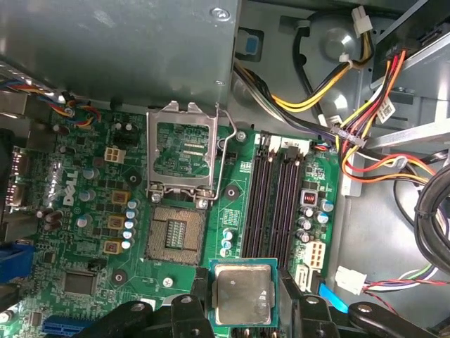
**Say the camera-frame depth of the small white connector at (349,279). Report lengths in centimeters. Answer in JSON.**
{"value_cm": 20.8}

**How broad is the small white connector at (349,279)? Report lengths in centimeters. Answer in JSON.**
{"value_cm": 2.1}

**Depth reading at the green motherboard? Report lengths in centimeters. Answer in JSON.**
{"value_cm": 20.7}

